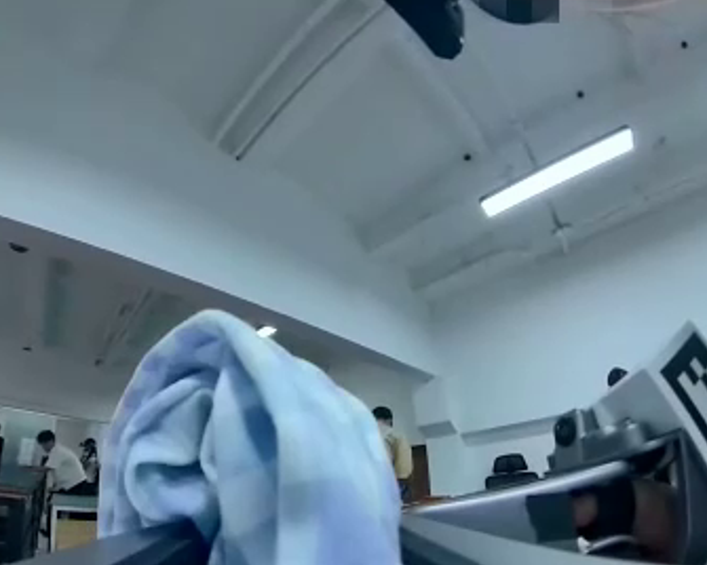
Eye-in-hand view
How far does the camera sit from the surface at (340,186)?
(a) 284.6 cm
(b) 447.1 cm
a
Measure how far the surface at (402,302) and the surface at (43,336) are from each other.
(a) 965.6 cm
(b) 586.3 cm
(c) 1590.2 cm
b
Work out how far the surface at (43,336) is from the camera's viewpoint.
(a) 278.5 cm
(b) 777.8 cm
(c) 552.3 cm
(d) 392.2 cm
d
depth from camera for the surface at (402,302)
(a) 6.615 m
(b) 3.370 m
b
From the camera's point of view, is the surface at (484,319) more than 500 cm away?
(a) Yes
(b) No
b
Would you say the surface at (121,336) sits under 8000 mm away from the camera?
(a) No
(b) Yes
b
